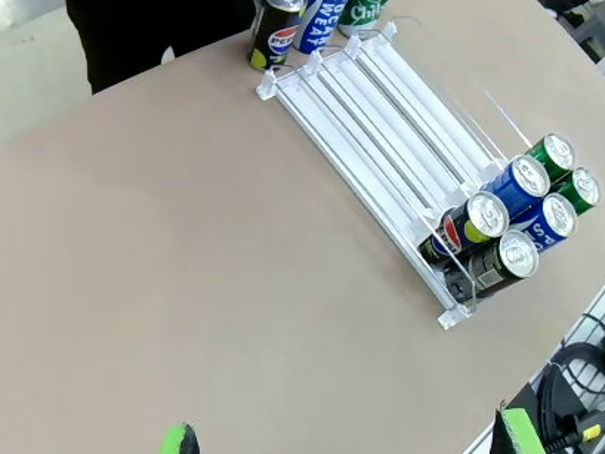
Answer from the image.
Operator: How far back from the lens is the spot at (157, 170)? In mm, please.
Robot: I'd estimate 587 mm.
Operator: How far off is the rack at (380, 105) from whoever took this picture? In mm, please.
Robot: I'd estimate 712 mm.
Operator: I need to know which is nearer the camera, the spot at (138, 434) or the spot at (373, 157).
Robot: Closer: the spot at (138, 434)
